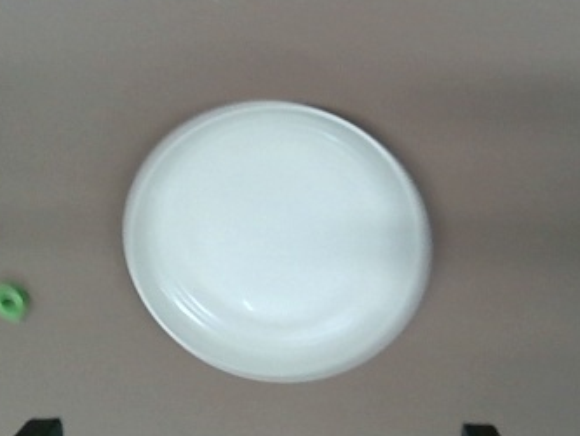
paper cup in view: No
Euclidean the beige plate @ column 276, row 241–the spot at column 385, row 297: 0.085 m
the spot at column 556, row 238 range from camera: 0.457 m
